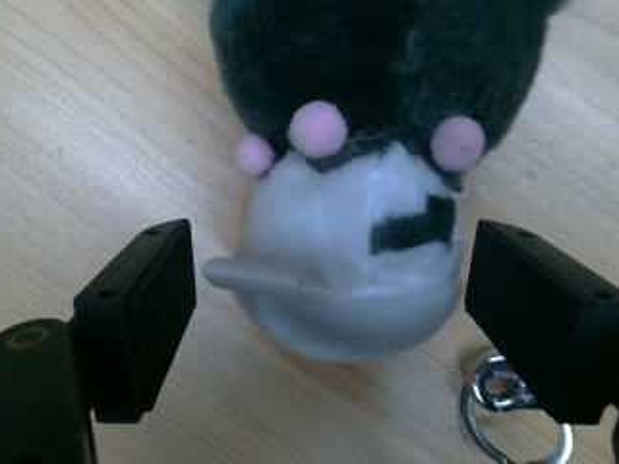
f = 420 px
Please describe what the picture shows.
The picture shows a dark and pale grey plush toy with pink pom-poms lying on a light wooden surface between black gripper fingers, with a metal ring partly visible nearby.
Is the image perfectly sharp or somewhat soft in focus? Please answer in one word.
Soft
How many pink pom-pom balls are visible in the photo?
There are three pink pom-pom balls visible.
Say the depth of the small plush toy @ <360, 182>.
0.087m
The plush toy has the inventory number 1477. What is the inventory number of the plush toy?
Inventory number 1477.
